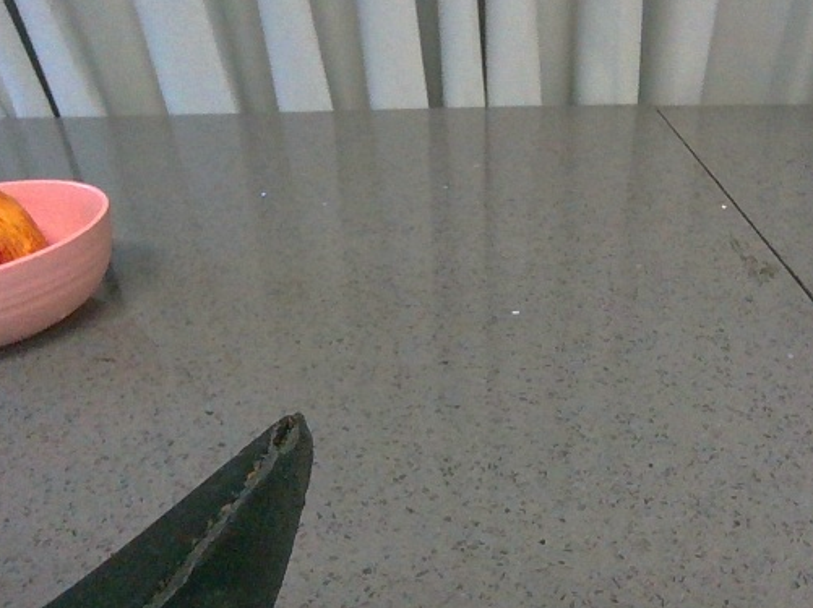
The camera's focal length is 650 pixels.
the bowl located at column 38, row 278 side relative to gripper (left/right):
left
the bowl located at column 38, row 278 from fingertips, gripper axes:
left by 0.225 m, down by 0.078 m, forward by 0.184 m
